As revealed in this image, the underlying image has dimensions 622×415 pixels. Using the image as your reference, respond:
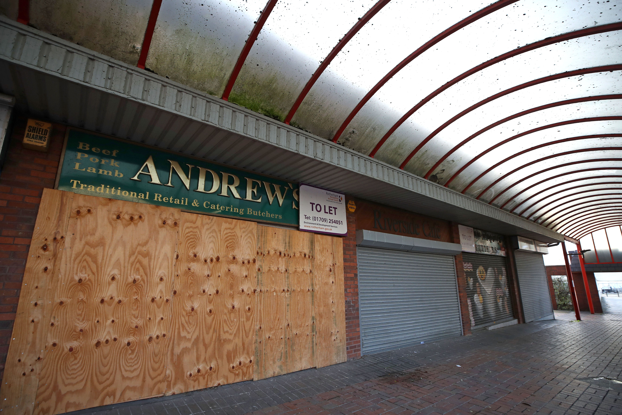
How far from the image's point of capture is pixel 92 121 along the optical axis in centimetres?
402

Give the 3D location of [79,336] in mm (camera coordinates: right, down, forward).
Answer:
(-2957, 1650, 3680)

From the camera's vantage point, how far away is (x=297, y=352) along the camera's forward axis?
219 inches

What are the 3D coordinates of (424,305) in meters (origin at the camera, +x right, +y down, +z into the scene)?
(3.44, 2.95, 8.70)

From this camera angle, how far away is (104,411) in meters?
3.68

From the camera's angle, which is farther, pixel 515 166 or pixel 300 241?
pixel 515 166

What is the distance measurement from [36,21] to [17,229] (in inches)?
97.1

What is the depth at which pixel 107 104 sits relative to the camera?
12.1ft

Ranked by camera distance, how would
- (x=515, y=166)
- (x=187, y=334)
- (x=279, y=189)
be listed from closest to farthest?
(x=187, y=334) → (x=279, y=189) → (x=515, y=166)

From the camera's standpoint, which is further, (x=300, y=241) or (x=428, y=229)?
(x=428, y=229)

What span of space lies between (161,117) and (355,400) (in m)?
4.92

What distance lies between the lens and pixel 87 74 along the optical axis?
3328 mm

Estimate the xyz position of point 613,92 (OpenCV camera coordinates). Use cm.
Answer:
(649, -247, 618)

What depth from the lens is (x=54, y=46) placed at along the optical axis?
3189 mm

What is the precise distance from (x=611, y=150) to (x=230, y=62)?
36.0ft

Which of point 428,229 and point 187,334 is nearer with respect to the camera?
point 187,334

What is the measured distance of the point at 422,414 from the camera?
3812 mm

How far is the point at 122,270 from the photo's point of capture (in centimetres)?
407

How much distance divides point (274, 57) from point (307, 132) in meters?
1.31

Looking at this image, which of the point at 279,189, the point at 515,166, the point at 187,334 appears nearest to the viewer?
the point at 187,334

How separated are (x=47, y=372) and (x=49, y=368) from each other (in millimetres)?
36

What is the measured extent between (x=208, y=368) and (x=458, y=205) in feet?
25.1

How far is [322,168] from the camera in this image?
575cm
